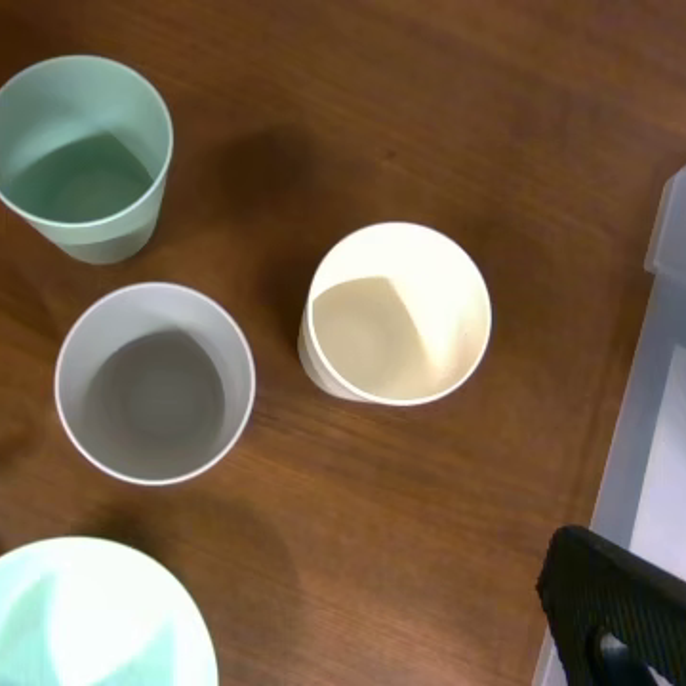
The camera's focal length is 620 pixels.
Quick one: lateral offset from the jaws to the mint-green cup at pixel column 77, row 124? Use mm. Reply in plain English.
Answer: Centering the tool tip on the mint-green cup at pixel column 77, row 124 calls for a sideways translation of 85 millimeters to the left.
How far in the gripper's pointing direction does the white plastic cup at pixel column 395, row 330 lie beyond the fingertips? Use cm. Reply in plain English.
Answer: Counting only the direction the gripper points, the white plastic cup at pixel column 395, row 330 is ahead of the jaw tips by 23.0 centimeters.
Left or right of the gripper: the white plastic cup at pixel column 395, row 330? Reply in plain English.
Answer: To reach the white plastic cup at pixel column 395, row 330, the hand has to go right.
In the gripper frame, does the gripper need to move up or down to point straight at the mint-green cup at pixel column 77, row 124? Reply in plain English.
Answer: In the gripper's own frame, the vertical direction toward the mint-green cup at pixel column 77, row 124 is up.
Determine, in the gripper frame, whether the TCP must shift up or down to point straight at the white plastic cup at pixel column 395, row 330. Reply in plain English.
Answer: In gripper coordinates, the vertical direction toward the white plastic cup at pixel column 395, row 330 is down.
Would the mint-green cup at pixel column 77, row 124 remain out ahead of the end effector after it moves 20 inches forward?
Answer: no
